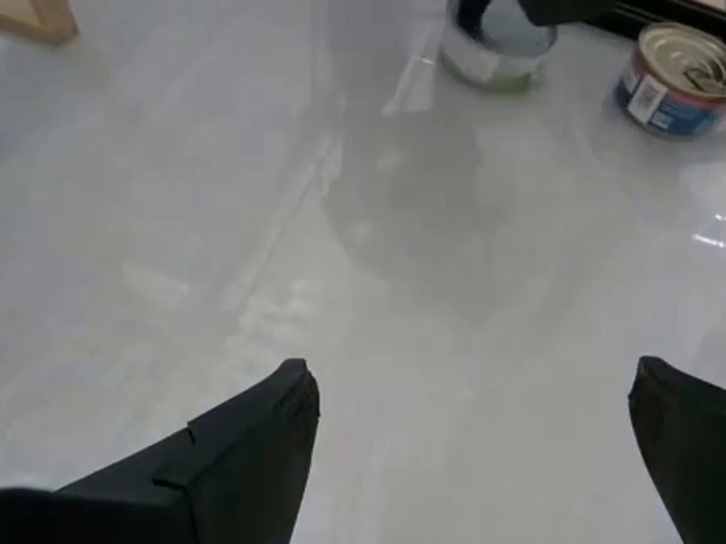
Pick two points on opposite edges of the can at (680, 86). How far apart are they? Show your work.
Actual span ≈ 8.6 cm
Endpoints: (659, 133), (705, 35)
Apparent span = √((705 - 659)² + (133 - 35)²) = 108 px
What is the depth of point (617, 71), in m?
0.436
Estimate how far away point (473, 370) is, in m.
0.269
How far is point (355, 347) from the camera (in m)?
0.264
